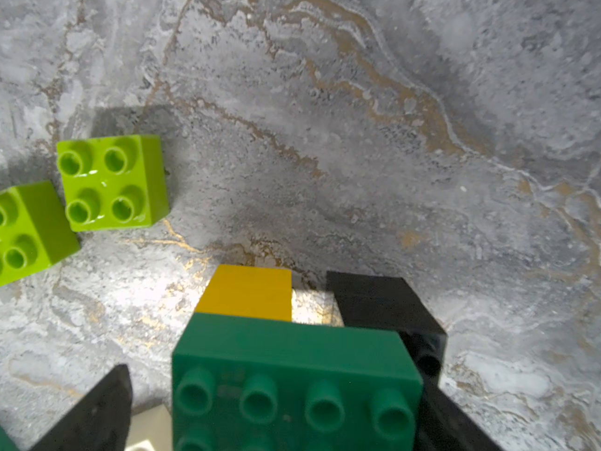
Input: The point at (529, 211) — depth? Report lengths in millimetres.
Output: Around 131 millimeters.
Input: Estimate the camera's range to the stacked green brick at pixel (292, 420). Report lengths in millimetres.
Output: The depth is 75 millimeters.
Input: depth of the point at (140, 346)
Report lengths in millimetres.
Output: Somewhere near 136 millimeters.
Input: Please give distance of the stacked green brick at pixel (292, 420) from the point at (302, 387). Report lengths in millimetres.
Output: The distance is about 8 millimeters.
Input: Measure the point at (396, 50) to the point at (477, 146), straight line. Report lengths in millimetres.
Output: The distance is about 46 millimeters.
